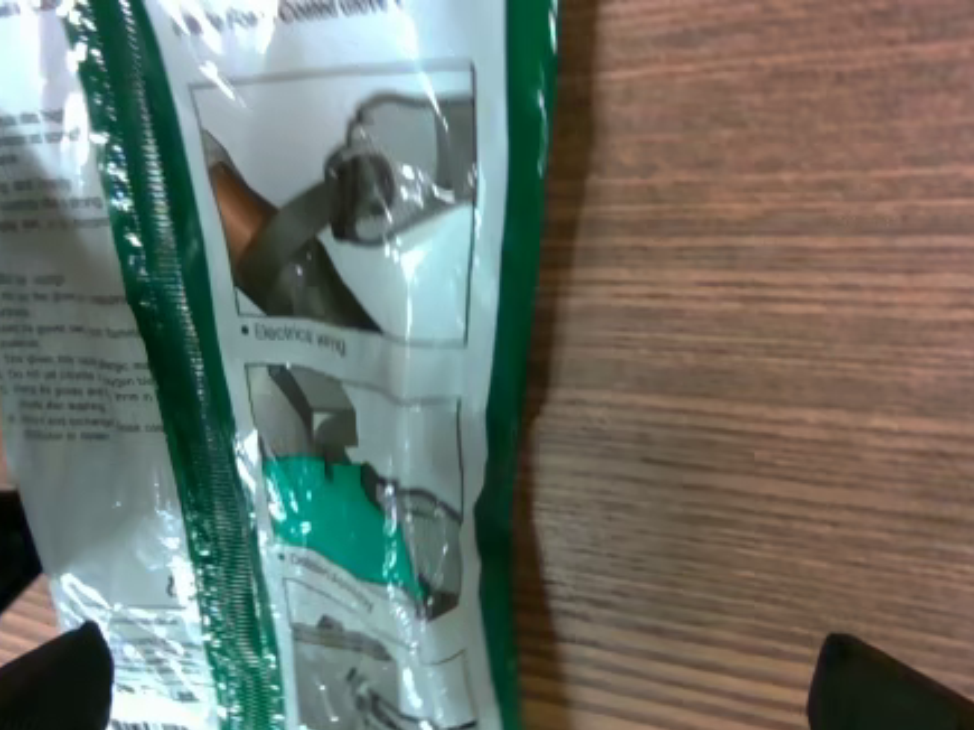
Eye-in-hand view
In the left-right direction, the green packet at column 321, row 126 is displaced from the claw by 2 cm to the left.
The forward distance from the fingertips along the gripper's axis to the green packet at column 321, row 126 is 3 cm.
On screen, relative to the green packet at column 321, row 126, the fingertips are lower.
